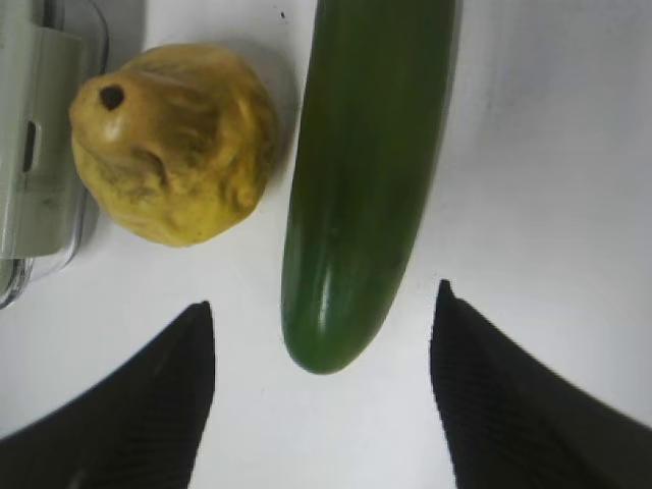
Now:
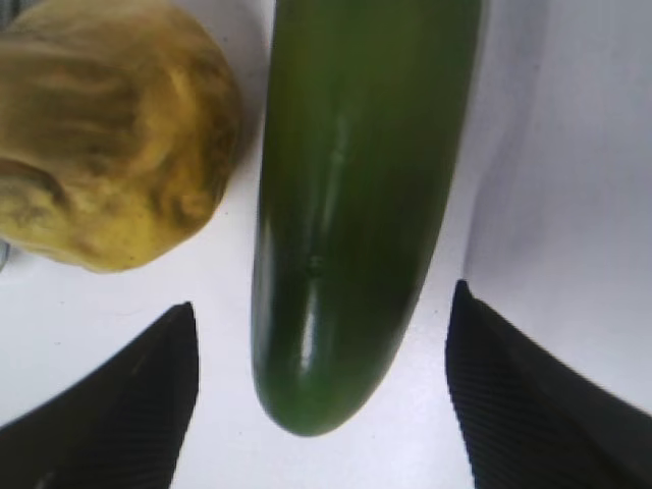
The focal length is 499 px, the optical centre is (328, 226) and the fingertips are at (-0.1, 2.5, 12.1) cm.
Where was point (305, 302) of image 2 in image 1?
[325, 262]
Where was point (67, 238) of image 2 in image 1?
[162, 213]
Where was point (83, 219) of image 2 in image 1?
[175, 199]
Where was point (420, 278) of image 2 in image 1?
[406, 252]
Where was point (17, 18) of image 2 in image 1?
[139, 62]
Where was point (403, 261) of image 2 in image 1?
[395, 234]
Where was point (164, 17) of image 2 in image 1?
[234, 64]
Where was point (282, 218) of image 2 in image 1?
[311, 200]
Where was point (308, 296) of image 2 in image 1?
[328, 257]
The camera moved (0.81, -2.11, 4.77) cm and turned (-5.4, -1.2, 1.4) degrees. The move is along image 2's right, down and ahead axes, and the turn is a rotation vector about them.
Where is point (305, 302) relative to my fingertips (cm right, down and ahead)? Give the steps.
Match in image 1: (325, 262)
Lens distortion: small
Without the rotation = (325, 262) rotated by (5.4, 1.2, -1.4) degrees = (336, 215)
Disparity in y = 215 - 302 = -87 px
Pixels from centre = 215 - 226 = -11 px
Depth = (focal length × move down - pixels from centre × move ahead) / disparity = (499 × (-2.11) - (-11) × 4.77) / (-87) = (-1052.89 - (-52.47)) / (-87) = -1000.42 / (-87) = 11.5 cm
Right of the camera = (x - centre x) × depth / focal length = (305 - 328) × 11.5 / 499 = -0.5 cm
Down from the camera = (y - centre y) × depth / focal length = (302 - 226) × 11.5 / 499 = 1.8 cm
Offset = (right, down, depth) - fingertips = (-0.5, 1.8, 11.5) - (-0.1, 2.5, 12.1) = (-0.4, -0.7, -0.6) cm
If I closed now, would that point be between the fingertips? yes
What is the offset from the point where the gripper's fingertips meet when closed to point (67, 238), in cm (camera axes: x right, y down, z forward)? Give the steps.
Match in image 1: (162, 213)
Lens distortion: small
Without the rotation = (162, 213) rotated by (5.4, 1.2, -1.4) degrees = (172, 170)
Disparity in x = 172 - 67 = 105 px
Pixels from centre = 172 - 328 = -156 px
Depth = (focal length × move right - pixels from centre × move ahead) / disparity = (499 × 0.81 - (-156) × 4.77) / 105 = (404.19 - (-744.12)) / 105 = 1148.31 / 105 = 10.9 cm
Right of the camera = (x - centre x) × depth / focal length = (67 - 328) × 10.9 / 499 = -5.7 cm
Down from the camera = (y - centre y) × depth / focal length = (238 - 226) × 10.9 / 499 = 0.3 cm
Offset = (right, down, depth) - fingertips = (-5.7, 0.3, 10.9) - (-0.1, 2.5, 12.1) = (-5.6, -2.2, -1.2) cm
If I closed now, would that point be between the fingertips? no
